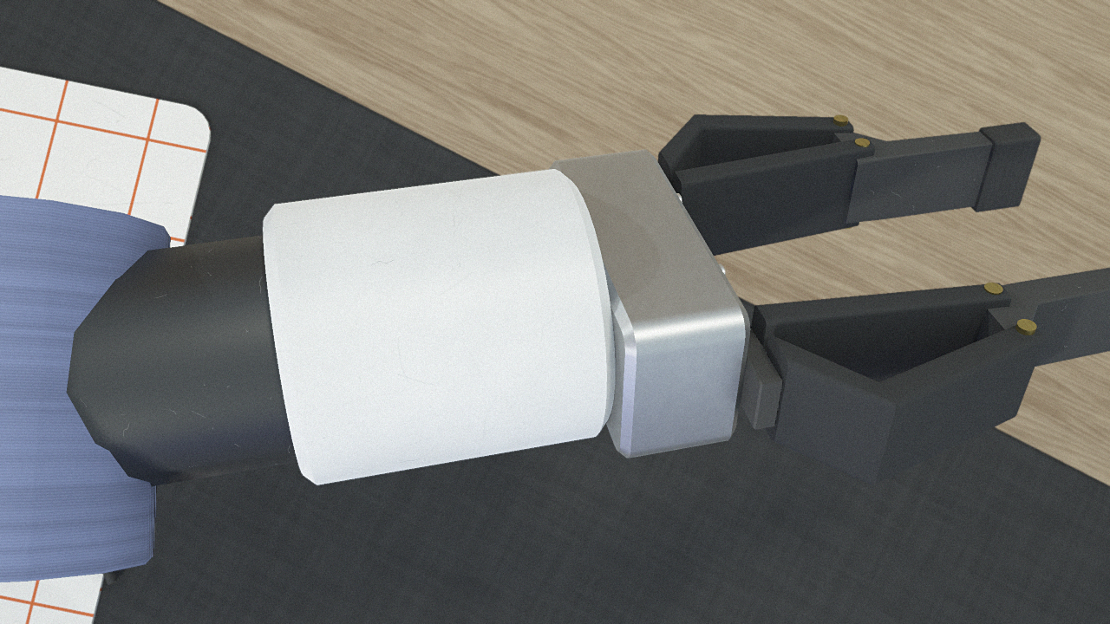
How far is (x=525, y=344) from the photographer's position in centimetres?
25.5

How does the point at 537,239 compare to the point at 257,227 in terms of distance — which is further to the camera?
the point at 257,227

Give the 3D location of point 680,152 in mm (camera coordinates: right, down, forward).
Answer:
(38, -49, 328)

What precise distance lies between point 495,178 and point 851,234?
3.710 ft

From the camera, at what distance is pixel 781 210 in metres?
0.332

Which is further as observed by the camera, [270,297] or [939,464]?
[939,464]

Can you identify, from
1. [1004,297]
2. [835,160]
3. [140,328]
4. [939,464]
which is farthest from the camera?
[939,464]

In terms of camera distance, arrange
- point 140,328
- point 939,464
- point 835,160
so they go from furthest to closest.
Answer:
point 939,464 > point 835,160 > point 140,328

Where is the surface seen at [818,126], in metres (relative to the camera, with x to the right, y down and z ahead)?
(0.083, -0.058, 0.341)

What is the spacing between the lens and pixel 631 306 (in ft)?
0.845

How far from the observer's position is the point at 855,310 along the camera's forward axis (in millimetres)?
268

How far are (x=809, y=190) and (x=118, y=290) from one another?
0.198m

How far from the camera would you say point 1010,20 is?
1378 millimetres

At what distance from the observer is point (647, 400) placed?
0.262 meters

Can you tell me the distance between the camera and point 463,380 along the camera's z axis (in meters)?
0.254

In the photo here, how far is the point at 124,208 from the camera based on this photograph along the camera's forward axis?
504 millimetres

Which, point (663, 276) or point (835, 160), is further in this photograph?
point (835, 160)

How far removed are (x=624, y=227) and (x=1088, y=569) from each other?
0.348m

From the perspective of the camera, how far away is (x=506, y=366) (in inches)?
10.05

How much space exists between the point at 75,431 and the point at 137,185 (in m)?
0.289

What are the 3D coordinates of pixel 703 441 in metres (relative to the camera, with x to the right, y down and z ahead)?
(0.038, 0.033, 0.277)

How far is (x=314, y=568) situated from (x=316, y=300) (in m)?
0.278

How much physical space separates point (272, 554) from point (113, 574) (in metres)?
0.070
